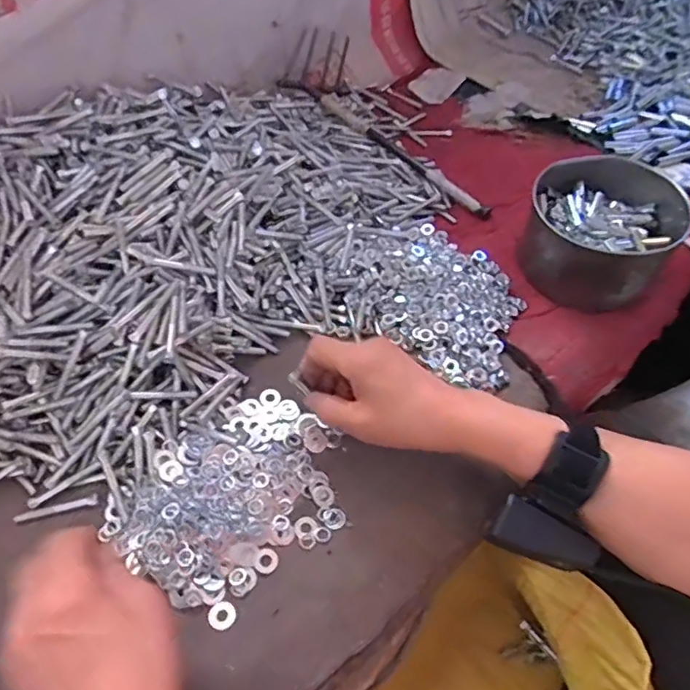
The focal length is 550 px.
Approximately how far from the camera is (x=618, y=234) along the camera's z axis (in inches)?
21.24

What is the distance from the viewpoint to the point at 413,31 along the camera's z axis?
0.827 m

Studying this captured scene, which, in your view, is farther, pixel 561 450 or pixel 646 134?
pixel 646 134

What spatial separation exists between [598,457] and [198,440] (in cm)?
28.8

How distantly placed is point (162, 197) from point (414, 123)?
38.2cm

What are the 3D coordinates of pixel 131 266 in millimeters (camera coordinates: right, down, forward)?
(-184, -67, 481)

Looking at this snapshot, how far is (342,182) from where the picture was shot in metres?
0.589

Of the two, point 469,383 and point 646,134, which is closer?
point 469,383

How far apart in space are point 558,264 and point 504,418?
212 mm

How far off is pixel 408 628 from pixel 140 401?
10.50 inches

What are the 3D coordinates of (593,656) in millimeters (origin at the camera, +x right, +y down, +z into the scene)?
(185, 232, 404)

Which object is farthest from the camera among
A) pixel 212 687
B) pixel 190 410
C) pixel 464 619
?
pixel 464 619

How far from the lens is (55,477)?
16.64 inches

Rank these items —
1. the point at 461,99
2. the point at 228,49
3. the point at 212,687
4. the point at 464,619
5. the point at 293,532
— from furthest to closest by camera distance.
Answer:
1. the point at 461,99
2. the point at 228,49
3. the point at 464,619
4. the point at 293,532
5. the point at 212,687

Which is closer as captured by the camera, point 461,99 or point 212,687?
point 212,687

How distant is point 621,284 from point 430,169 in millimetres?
259

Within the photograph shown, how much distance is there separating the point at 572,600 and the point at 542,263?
0.976 ft

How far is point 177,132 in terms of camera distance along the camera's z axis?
544 millimetres

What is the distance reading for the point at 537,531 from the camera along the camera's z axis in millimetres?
360

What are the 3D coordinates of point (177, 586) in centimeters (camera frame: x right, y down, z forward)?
(-11.2, 16.2, 36.8)

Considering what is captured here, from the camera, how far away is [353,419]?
1.251 ft

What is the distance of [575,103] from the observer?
784 mm

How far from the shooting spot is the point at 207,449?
1.390 ft
